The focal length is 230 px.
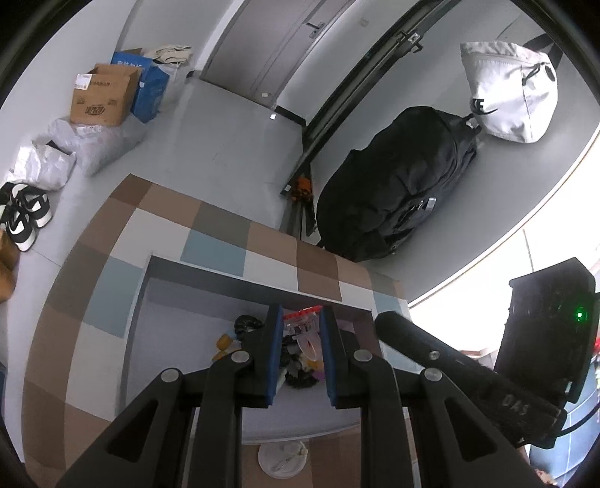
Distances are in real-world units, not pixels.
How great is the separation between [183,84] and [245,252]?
1.425 metres

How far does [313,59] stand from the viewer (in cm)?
157.1

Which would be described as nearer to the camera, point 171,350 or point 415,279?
point 171,350

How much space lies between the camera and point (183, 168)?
2.820 ft

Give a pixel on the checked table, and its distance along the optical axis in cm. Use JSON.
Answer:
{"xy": [113, 240], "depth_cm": 15.2}

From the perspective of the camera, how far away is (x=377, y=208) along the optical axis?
0.459 metres

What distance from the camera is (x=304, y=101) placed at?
1.911 meters

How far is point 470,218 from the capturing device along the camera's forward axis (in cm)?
37.4

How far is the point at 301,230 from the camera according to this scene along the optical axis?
1.019m

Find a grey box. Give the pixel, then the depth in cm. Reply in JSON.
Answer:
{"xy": [180, 274], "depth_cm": 12.8}

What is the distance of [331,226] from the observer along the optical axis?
1.839 ft

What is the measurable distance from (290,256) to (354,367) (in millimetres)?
205

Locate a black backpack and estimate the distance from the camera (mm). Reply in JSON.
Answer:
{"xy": [394, 192], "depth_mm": 423}

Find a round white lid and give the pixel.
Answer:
(281,460)

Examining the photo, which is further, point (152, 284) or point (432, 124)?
point (432, 124)

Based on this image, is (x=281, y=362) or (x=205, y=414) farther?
(x=281, y=362)

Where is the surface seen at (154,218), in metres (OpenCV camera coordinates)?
(-0.141, -0.036, 0.191)

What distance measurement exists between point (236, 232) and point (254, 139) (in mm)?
1356

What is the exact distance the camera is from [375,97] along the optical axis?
0.914m

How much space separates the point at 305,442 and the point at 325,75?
2431mm

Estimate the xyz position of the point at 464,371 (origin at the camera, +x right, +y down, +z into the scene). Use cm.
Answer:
(7.8, 5.4, 7.8)
